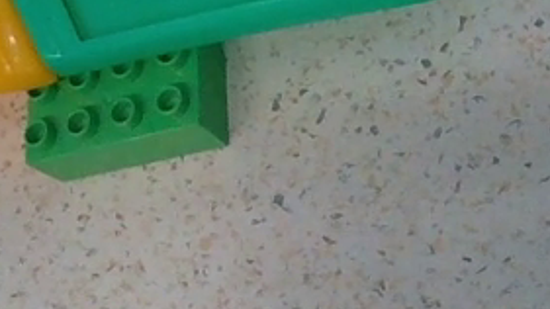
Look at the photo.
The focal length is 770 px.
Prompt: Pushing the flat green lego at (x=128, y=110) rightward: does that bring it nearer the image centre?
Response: Yes

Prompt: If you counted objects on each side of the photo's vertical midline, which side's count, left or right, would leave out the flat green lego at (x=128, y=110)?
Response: Right

